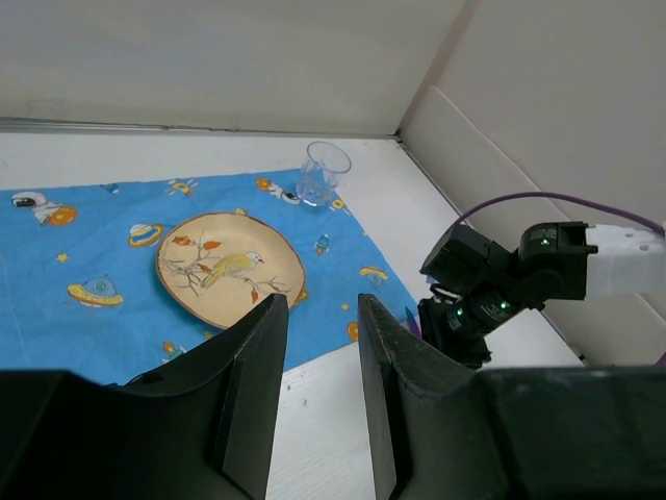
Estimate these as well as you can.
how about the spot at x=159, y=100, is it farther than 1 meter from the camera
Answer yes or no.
no
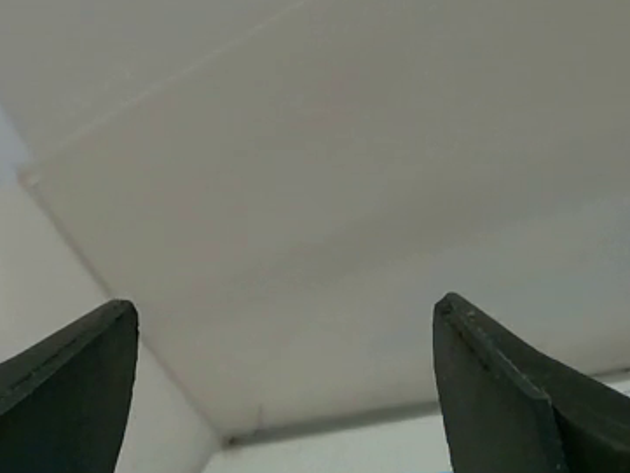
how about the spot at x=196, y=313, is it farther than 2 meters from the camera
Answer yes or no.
no
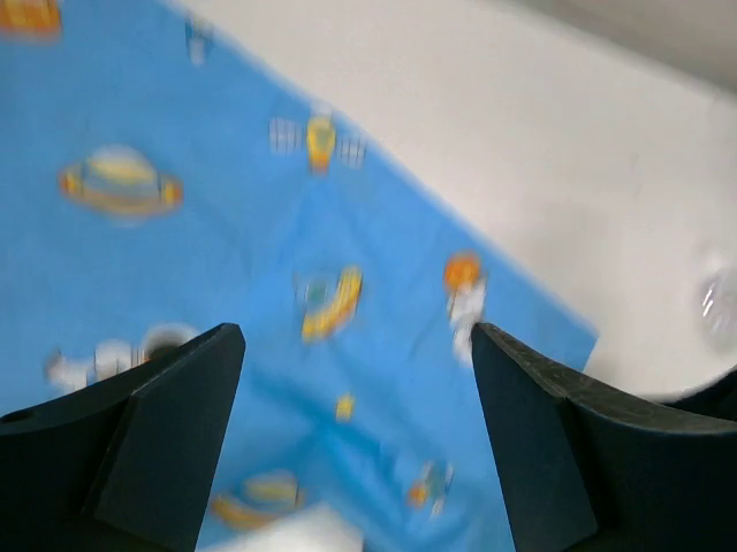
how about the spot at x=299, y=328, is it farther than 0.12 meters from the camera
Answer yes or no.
yes
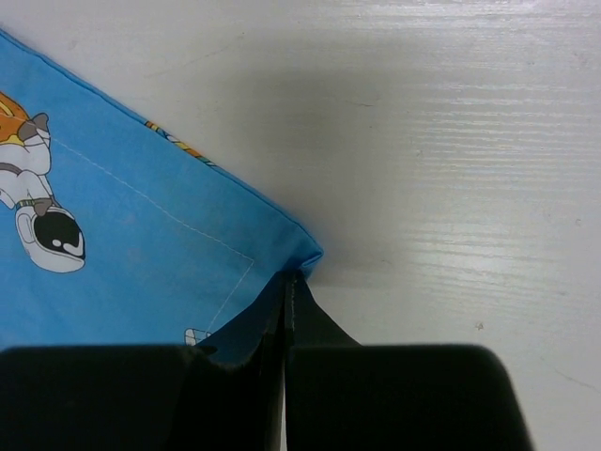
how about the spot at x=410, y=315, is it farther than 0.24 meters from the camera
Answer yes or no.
no
